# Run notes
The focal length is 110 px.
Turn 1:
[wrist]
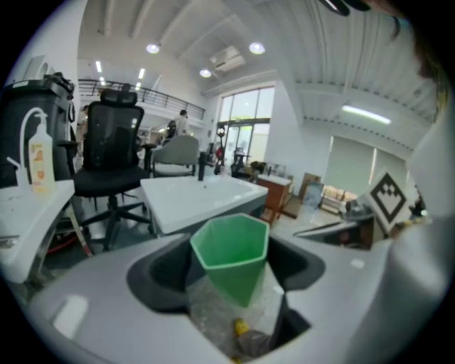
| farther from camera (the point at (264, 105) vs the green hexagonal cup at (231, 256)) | point at (264, 105) |
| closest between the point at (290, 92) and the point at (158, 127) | point at (290, 92) |
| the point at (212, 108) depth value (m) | 5.8 |
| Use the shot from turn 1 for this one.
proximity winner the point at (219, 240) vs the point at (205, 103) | point at (219, 240) |
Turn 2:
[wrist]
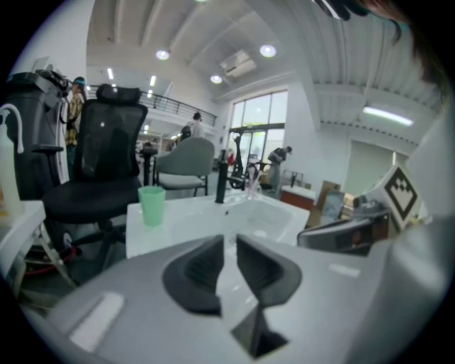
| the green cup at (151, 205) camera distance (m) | 0.2 |
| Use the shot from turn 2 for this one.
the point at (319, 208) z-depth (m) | 2.8 |
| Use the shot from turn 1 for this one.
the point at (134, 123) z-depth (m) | 0.7 |
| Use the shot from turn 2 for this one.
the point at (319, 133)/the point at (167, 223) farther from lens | point at (319, 133) |
